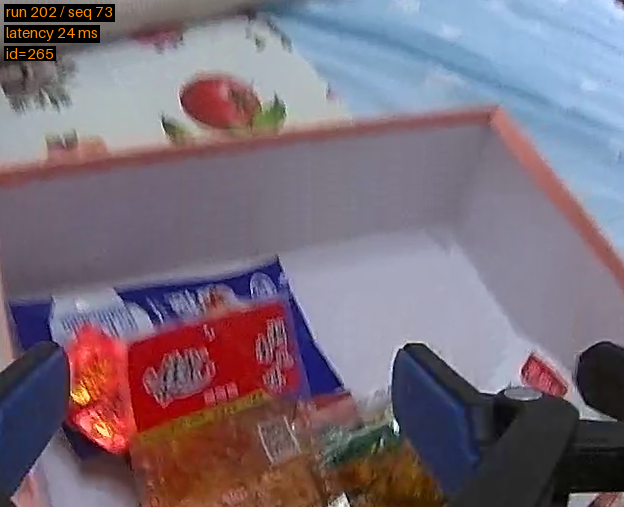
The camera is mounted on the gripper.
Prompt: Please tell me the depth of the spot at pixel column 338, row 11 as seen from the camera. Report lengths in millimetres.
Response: The depth is 701 millimetres.

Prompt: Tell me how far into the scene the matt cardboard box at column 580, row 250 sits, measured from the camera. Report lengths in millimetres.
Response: Around 424 millimetres.

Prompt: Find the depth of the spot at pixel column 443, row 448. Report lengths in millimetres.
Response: I'd say 121 millimetres.

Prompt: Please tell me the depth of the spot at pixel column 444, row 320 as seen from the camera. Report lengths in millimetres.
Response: Around 494 millimetres.

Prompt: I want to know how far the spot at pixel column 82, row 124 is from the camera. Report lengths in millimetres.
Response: Roughly 527 millimetres from the viewpoint.

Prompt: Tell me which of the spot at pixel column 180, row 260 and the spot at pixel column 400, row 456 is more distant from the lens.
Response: That's the spot at pixel column 180, row 260.

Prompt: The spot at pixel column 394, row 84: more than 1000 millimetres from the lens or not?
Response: no

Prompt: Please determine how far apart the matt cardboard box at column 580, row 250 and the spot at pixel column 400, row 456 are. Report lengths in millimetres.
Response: It comes to 169 millimetres.

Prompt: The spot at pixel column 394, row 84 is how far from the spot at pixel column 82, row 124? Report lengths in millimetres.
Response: That's roughly 284 millimetres.

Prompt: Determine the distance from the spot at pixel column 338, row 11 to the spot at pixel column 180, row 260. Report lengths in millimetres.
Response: My estimate is 366 millimetres.

